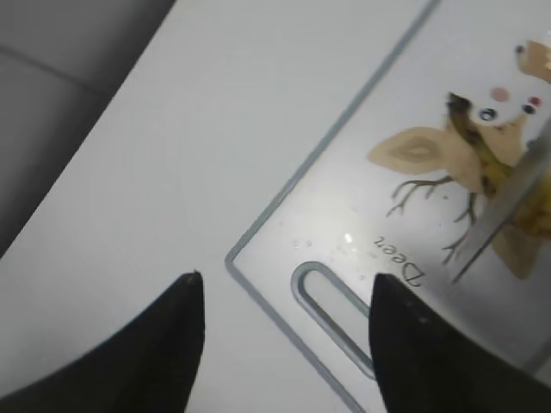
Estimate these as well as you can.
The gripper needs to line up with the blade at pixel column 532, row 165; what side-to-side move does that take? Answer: 17.5 centimeters right
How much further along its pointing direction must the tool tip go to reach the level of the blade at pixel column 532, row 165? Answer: approximately 18.8 centimeters
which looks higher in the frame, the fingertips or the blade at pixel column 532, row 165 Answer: the blade at pixel column 532, row 165
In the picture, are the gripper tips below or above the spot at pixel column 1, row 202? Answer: below
